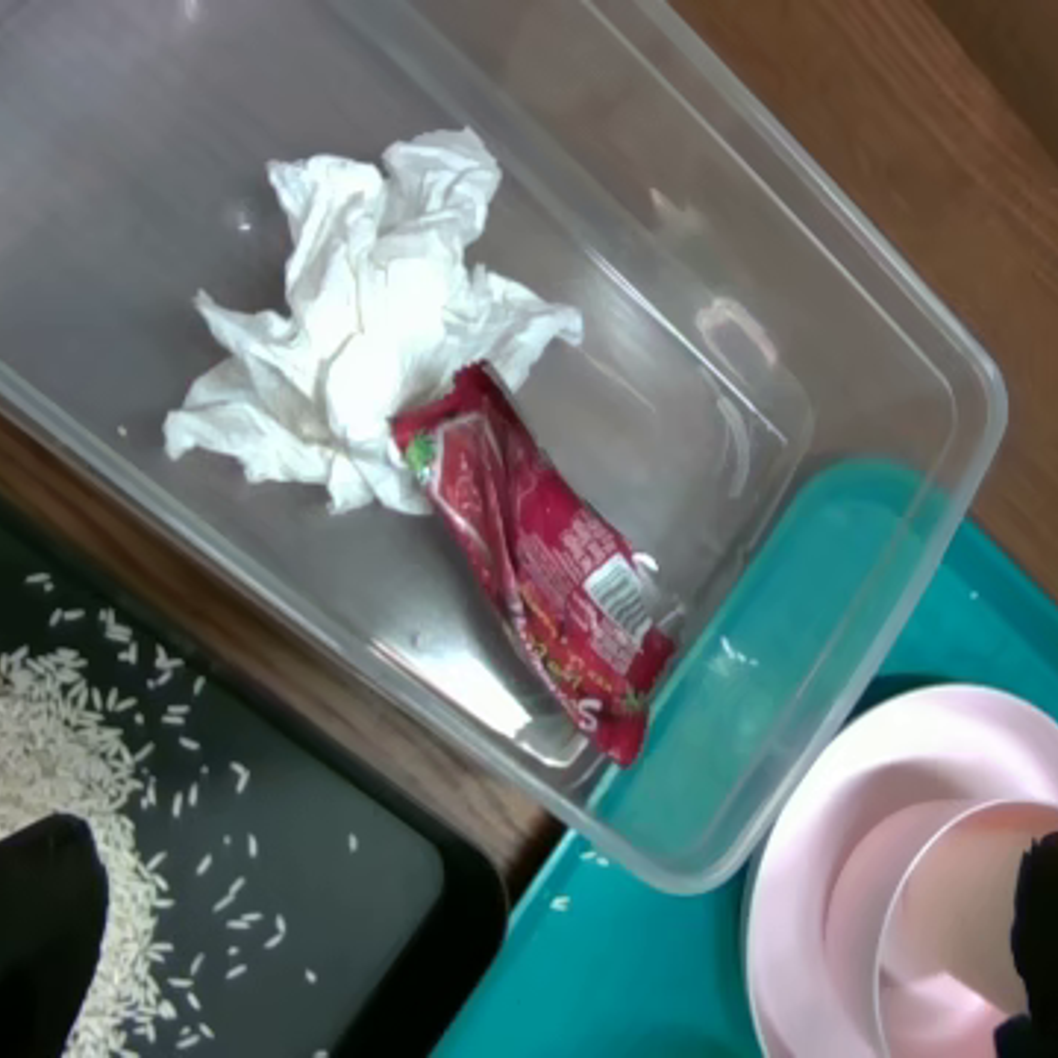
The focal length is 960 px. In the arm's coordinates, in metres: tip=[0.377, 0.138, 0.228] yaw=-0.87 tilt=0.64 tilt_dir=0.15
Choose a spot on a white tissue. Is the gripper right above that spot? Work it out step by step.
White tissue: at (401, 318)
Going straight down, the gripper lands at: (302, 687)
Gap right in the image ~ 0.019 m
Gap up in the image ~ 0.109 m
Image right, in the arm's axes = (cos(yaw), sin(yaw)) = (cos(-0.87), sin(-0.87)) = (0.645, -0.764)
Image up, in the arm's axes = (-sin(yaw), cos(yaw)) = (0.764, 0.645)
Move = gap right * image right + gap up * image up = 0.019 * (0.645, -0.764) + 0.109 * (0.764, 0.645) = (0.096, 0.056) m
Goal = tip + move = (0.377, 0.138) + (0.096, 0.056) = (0.473, 0.194) m
Distance to move = sqrt(0.096**2 + 0.056**2) = 0.111 m
Lined up (within 0.02 m)? 0.111 >= 0.02, so no
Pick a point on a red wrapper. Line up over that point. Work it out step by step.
Red wrapper: at (551, 559)
Going straight down, the gripper lands at: (302, 687)
Gap right in the image ~ 0.074 m
Gap up in the image ~ 0.042 m
Image right, in the arm's axes = (cos(yaw), sin(yaw)) = (cos(-0.87), sin(-0.87)) = (0.645, -0.764)
Image up, in the arm's axes = (-sin(yaw), cos(yaw)) = (0.764, 0.645)
Move = gap right * image right + gap up * image up = 0.074 * (0.645, -0.764) + 0.042 * (0.764, 0.645) = (0.080, -0.029) m
Goal = tip + move = (0.377, 0.138) + (0.080, -0.029) = (0.457, 0.109) m
Distance to move = sqrt(0.080**2 + (-0.029)**2) = 0.085 m
Lined up to begin with (within 0.02 m)? 0.085 >= 0.02, so no
